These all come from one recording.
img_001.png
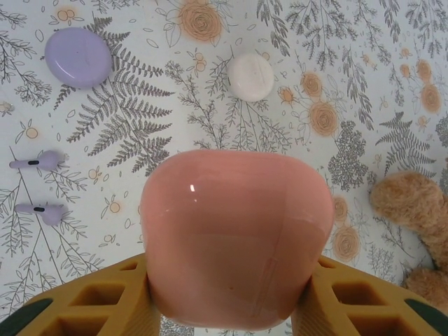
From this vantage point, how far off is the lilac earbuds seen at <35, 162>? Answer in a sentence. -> The distance from the camera to the lilac earbuds seen at <35, 162> is 208mm.
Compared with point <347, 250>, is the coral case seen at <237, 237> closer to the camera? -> Yes
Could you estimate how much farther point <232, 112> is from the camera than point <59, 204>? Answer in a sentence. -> The distance from the camera to point <232, 112> minus the distance to point <59, 204> comes out to 60mm.
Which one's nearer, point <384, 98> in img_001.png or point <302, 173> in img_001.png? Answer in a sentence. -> Between point <302, 173> in img_001.png and point <384, 98> in img_001.png, the nearer to the camera turns out to be point <302, 173> in img_001.png.
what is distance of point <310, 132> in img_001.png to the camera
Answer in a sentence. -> The depth of point <310, 132> in img_001.png is 315mm.
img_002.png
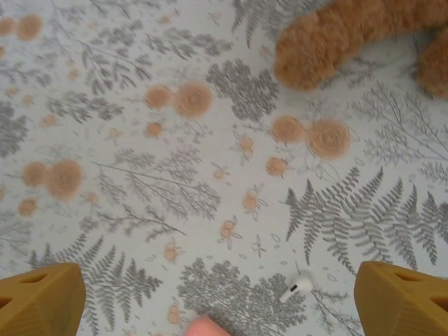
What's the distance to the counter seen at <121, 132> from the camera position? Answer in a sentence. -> The counter seen at <121, 132> is at a depth of 356mm.
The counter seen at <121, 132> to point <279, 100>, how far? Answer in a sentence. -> Between the counter seen at <121, 132> and point <279, 100>, the distance is 179mm.
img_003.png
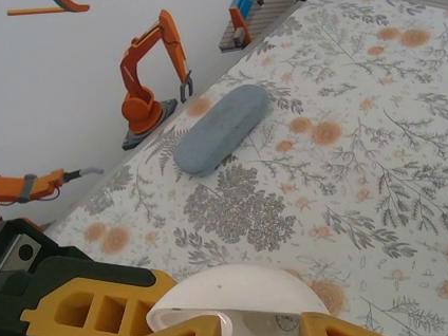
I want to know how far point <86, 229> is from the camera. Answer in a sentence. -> The distance between the lens and point <86, 229> is 586mm.
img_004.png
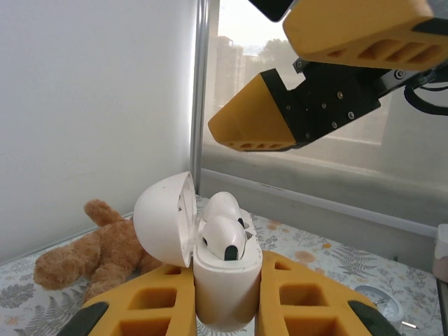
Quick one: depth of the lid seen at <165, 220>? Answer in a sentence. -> The camera depth at the lid seen at <165, 220> is 77mm.
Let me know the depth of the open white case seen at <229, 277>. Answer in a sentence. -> By my estimate, the open white case seen at <229, 277> is 73mm from the camera.
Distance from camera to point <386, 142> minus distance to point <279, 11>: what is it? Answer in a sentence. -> The distance from the camera to point <386, 142> exceeds that to point <279, 11> by 520mm.
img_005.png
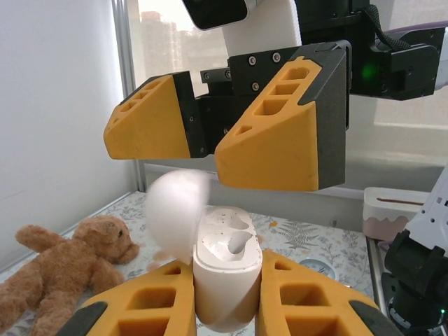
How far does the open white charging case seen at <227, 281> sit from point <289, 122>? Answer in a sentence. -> Taking depth into account, point <289, 122> and the open white charging case seen at <227, 281> are 54mm apart.
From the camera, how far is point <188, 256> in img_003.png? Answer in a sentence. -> The distance between the lens and point <188, 256> in img_003.png is 493mm.
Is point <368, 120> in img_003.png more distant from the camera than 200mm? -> Yes
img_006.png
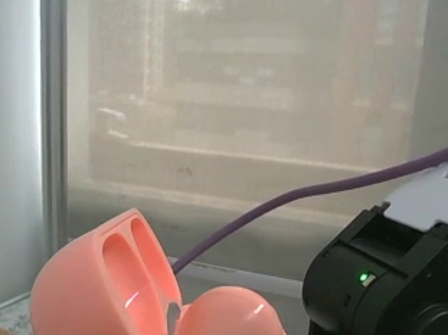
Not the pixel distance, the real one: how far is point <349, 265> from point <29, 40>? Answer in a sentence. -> A string stretched from point <349, 265> to point <29, 40> would measure 783mm.
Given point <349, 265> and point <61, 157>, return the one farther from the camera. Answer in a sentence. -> Of point <349, 265> and point <61, 157>, the one with the larger depth is point <61, 157>.
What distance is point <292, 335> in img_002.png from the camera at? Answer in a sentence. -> The camera is separated from point <292, 335> in img_002.png by 284mm.
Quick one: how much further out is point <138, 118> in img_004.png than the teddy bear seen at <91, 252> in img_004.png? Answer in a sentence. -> Depth-wise, point <138, 118> in img_004.png exceeds the teddy bear seen at <91, 252> in img_004.png by 334mm.
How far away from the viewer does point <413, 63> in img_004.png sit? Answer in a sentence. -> Along the camera's viewing axis, point <413, 63> in img_004.png is 102mm out.
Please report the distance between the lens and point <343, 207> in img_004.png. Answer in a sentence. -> Seen from the camera, point <343, 207> in img_004.png lies at a depth of 789mm.
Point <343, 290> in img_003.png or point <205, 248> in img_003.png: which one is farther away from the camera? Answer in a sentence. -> Between point <205, 248> in img_003.png and point <343, 290> in img_003.png, the one that lies farther from the camera is point <205, 248> in img_003.png.
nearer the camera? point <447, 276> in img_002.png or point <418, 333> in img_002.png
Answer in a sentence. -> Between point <418, 333> in img_002.png and point <447, 276> in img_002.png, the nearer to the camera turns out to be point <418, 333> in img_002.png.
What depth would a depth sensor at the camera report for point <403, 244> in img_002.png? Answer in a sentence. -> Point <403, 244> in img_002.png sits 280mm from the camera.
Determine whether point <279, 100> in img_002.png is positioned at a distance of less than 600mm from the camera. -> Yes
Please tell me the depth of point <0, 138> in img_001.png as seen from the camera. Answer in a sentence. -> The estimated depth of point <0, 138> in img_001.png from the camera is 215mm.
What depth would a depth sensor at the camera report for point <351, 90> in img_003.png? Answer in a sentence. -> The z-distance from the camera to point <351, 90> in img_003.png is 560mm.
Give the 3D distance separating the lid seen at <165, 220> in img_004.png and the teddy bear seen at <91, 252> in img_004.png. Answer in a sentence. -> distance from the lid seen at <165, 220> in img_004.png to the teddy bear seen at <91, 252> in img_004.png is roughly 447mm
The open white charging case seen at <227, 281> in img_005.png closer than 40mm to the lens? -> No
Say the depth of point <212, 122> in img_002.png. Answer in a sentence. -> From the lens, point <212, 122> in img_002.png is about 336mm away.
